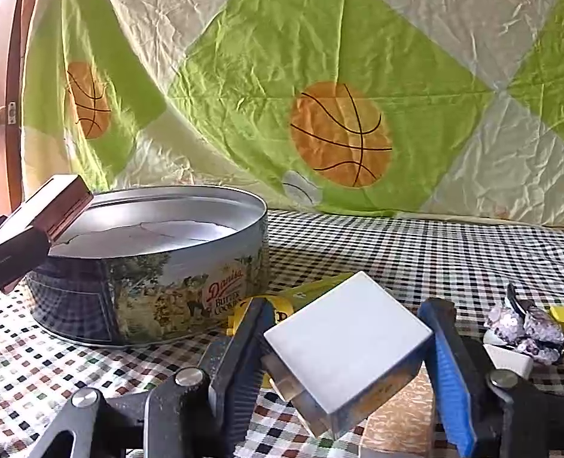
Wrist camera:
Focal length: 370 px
Between the spot at (197, 457) and the spot at (232, 26), the object deeper in the scene is the spot at (232, 26).
Of the pair the spot at (407, 125) and the spot at (460, 283), the one farther out is the spot at (407, 125).
The estimated depth of the spot at (419, 182) from the camera is 52.1cm.
The spot at (153, 135) lies at roughly 64.4cm from the camera.
The spot at (354, 125) lies at roughly 52.2cm from the camera.
